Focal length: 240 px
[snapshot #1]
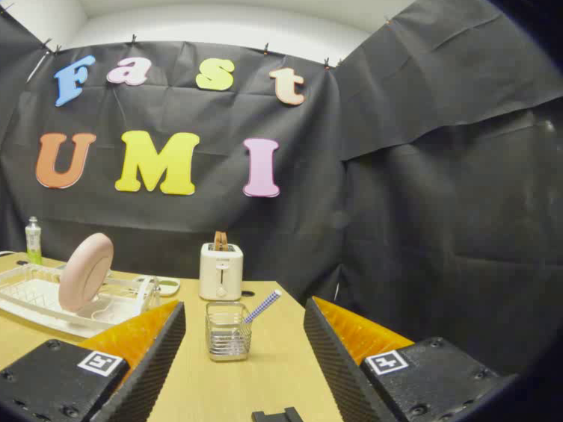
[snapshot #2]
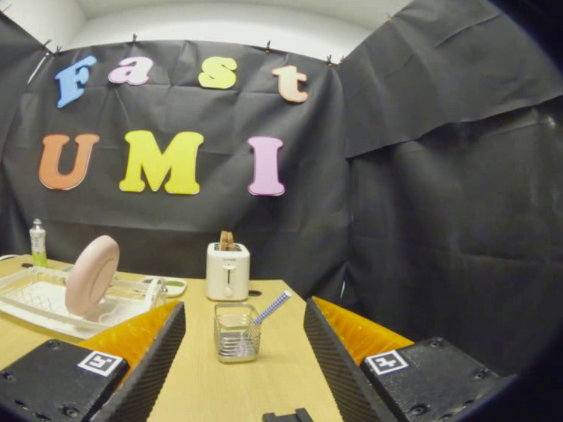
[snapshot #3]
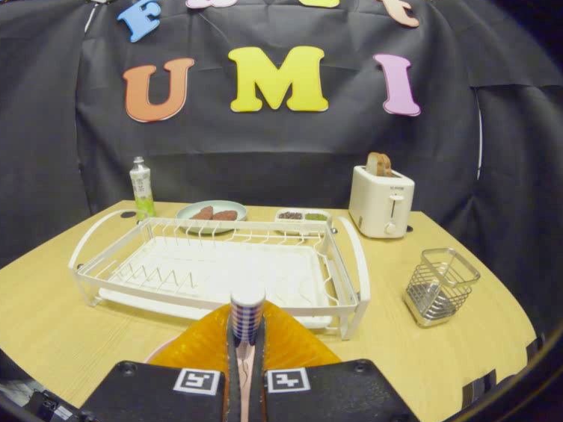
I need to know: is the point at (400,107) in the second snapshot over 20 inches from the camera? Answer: Yes
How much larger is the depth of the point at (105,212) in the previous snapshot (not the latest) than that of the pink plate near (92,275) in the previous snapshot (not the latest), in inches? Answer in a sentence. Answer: That's about 20.1 inches.
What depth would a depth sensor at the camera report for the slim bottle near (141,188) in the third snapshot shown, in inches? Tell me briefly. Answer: 23.0 inches, roughly.
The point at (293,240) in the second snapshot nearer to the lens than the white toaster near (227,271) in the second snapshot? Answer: No
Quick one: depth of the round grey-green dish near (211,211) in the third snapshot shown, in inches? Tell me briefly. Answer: 27.5 inches, roughly.
